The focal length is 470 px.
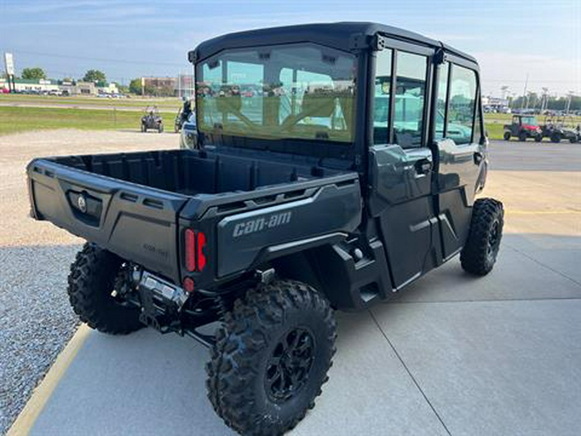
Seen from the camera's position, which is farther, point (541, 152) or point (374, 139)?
point (541, 152)

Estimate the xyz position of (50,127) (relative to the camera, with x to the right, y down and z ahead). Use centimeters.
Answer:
(-1185, -447, 2312)

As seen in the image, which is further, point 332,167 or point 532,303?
point 532,303

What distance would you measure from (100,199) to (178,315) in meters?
0.80

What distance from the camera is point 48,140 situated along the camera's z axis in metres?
17.2

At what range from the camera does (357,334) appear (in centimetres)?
363

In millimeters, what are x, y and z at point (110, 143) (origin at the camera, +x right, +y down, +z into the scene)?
(-6651, -2770, 17312)

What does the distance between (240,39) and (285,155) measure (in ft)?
2.95

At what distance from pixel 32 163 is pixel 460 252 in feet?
12.7

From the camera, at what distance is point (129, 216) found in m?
2.19

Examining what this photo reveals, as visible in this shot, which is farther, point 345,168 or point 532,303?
point 532,303

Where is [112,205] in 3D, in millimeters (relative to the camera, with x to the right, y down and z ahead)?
(-864, -60, 2273)

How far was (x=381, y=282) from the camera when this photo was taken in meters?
3.17

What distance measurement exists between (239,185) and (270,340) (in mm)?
1482

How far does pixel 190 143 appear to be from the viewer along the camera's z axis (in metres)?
6.14

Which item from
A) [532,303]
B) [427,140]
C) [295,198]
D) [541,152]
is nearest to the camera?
[295,198]

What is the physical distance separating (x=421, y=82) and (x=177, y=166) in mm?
1995

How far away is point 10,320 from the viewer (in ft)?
12.0

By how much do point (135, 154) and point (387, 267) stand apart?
2041 mm

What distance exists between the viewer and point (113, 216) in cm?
229

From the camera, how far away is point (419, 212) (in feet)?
11.6

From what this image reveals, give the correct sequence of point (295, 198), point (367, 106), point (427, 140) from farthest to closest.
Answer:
point (427, 140)
point (367, 106)
point (295, 198)

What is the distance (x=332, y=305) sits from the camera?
9.98ft
